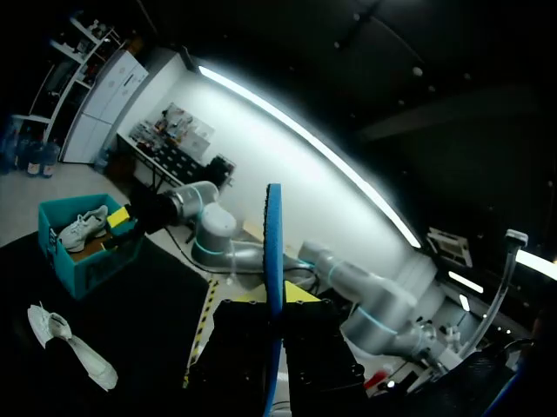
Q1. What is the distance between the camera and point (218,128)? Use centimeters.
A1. About 287cm.

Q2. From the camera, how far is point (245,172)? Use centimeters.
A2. About 303cm.

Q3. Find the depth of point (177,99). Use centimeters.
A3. About 268cm.

